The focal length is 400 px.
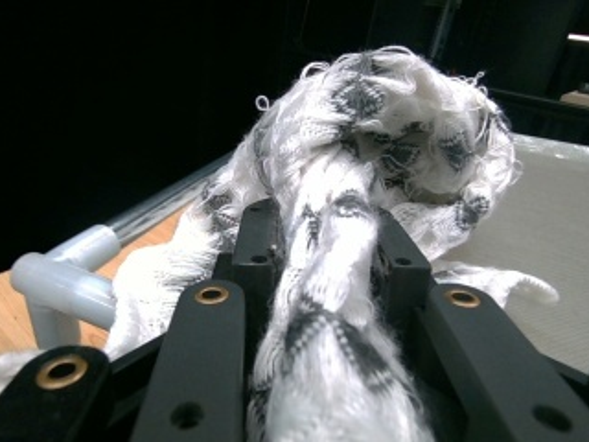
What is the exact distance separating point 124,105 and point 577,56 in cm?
147.9

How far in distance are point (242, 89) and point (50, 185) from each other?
2.461 feet

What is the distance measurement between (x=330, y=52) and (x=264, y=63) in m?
0.253

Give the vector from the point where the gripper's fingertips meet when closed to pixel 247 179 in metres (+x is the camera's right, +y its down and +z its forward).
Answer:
(-0.019, -0.018, 0.003)

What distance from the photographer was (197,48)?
1.287 m

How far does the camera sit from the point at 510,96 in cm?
106.3

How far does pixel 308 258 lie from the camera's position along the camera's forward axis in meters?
0.084

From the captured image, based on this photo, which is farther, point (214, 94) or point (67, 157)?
point (214, 94)

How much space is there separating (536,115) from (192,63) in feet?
3.328

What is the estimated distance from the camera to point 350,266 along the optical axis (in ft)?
0.256

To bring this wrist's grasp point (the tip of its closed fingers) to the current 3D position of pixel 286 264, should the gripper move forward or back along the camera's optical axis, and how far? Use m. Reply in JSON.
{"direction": "back", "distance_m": 0.028}

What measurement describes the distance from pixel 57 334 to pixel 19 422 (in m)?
0.076

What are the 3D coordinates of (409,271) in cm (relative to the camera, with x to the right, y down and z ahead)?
(2.2, 1.0, 7.6)

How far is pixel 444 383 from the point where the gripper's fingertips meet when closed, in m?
0.054

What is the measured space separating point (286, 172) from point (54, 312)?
7.7cm

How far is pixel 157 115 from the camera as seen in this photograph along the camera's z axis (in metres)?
1.259

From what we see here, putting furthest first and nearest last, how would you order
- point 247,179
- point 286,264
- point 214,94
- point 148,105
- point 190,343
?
point 214,94, point 148,105, point 247,179, point 286,264, point 190,343

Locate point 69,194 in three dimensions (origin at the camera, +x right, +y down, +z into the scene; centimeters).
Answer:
(-64.4, -7.6, 111.4)

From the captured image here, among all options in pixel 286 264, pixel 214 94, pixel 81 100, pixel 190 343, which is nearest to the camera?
pixel 190 343

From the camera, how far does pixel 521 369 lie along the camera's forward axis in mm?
59

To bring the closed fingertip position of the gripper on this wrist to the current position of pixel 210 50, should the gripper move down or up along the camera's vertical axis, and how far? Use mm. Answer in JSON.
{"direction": "up", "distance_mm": 578}

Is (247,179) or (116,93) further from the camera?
(116,93)

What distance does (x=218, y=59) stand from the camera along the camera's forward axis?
1.367 m

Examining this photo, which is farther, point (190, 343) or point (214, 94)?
point (214, 94)

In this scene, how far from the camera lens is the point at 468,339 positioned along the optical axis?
2.52 inches

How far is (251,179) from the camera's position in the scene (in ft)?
0.376

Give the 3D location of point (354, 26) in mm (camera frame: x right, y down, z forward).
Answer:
(209, -682, 1407)
